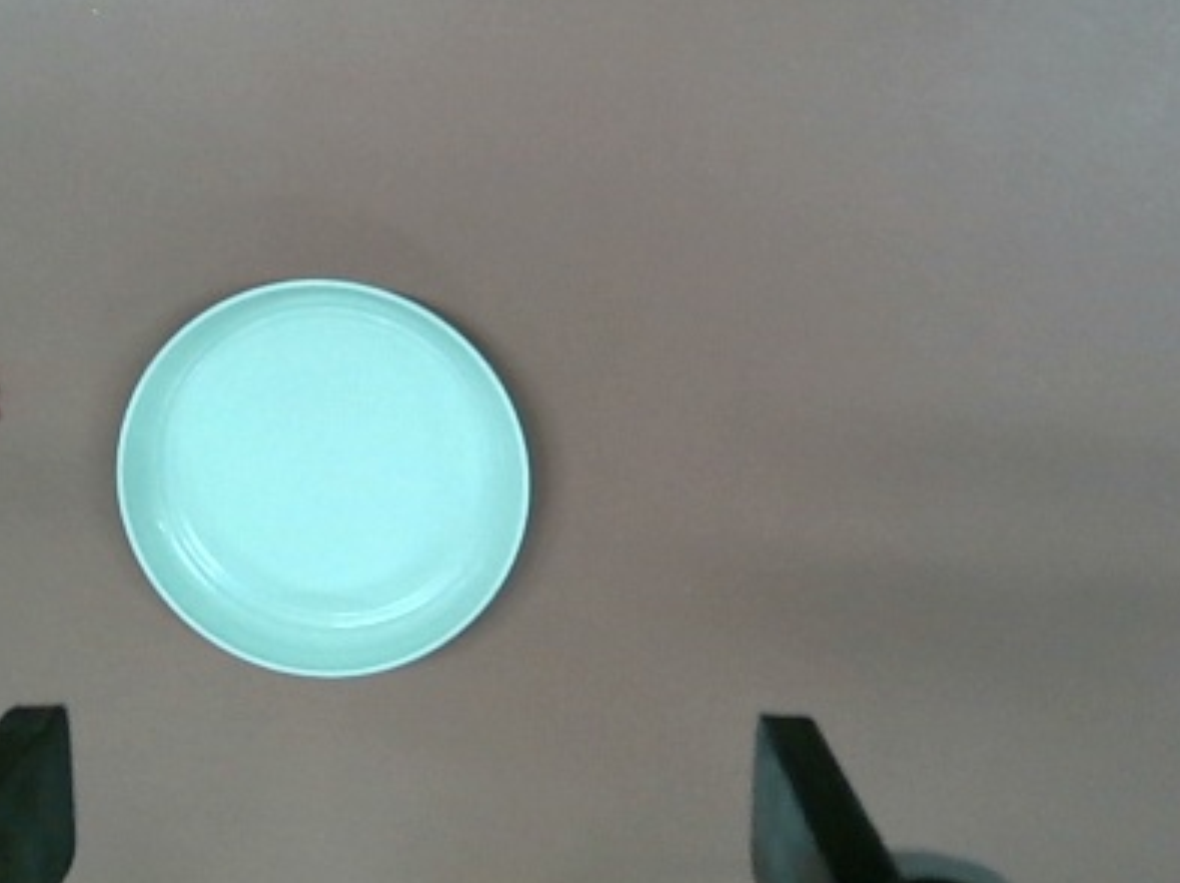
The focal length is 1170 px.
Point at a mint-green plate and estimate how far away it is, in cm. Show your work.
Pixel: (322, 446)
Edge pixels: (118, 479), (526, 479)
Size in the image = 526 - 118 = 408 px
Real size ≈ 19.8 cm
Distance from the camera = focal length × real size / size in the image = 1170 × 19.8 / 408 = 56.8 cm
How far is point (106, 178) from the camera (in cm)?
56.1
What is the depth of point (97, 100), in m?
0.554
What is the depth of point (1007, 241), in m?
0.548
